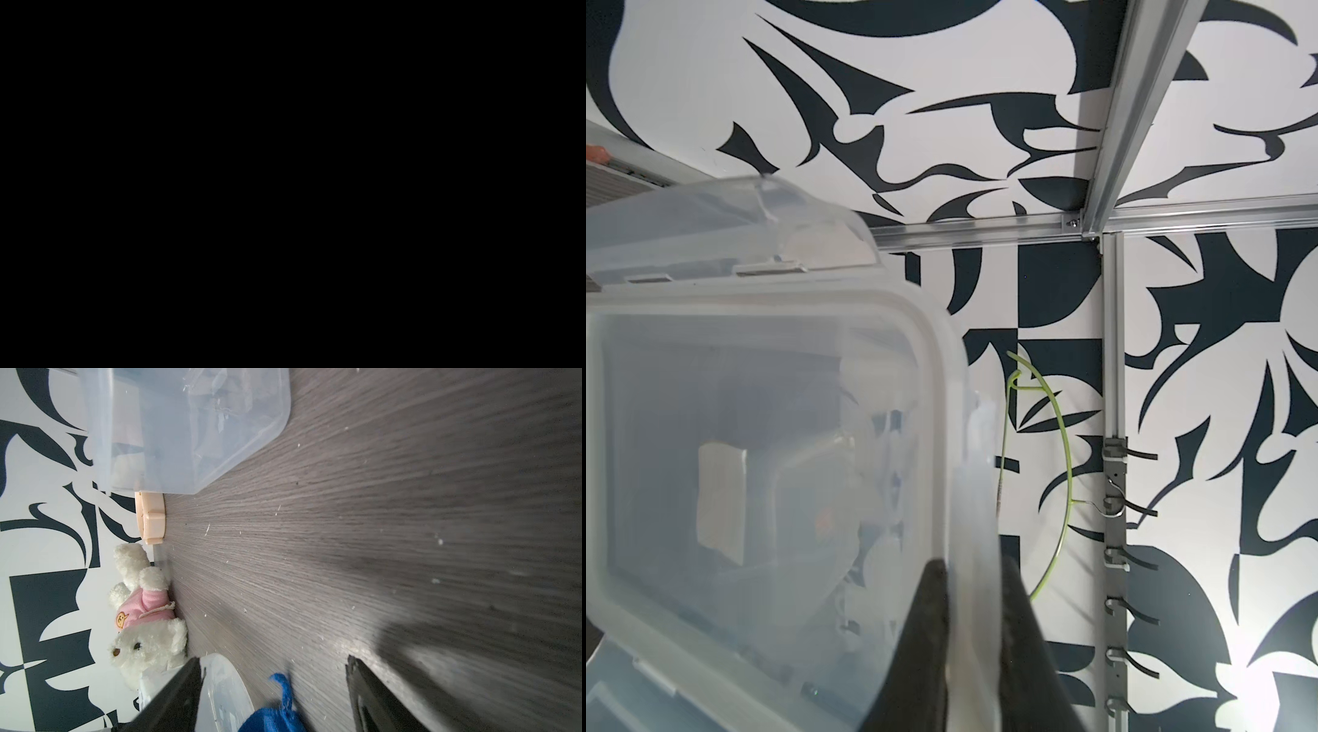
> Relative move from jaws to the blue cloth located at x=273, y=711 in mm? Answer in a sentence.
The arm brings its fingertips to the blue cloth located at x=273, y=711 by translating the gripper 7 millimetres left, 95 millimetres down and 32 millimetres forward.
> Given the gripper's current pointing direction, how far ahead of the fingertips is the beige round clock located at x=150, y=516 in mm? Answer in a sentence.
Counting only the direction the gripper points, the beige round clock located at x=150, y=516 is ahead of the jaw tips by 338 millimetres.
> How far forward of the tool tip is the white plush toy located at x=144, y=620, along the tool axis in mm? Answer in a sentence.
Projected onto the approach axis, the distance from the fingertips to the white plush toy located at x=144, y=620 comes to 230 millimetres.
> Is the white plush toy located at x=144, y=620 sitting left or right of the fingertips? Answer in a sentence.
In this image, the white plush toy located at x=144, y=620 sits on the gripper's left.
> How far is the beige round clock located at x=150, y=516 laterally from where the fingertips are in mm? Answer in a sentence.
The off-center distance of the beige round clock located at x=150, y=516 from the gripper centerline is 271 millimetres left.
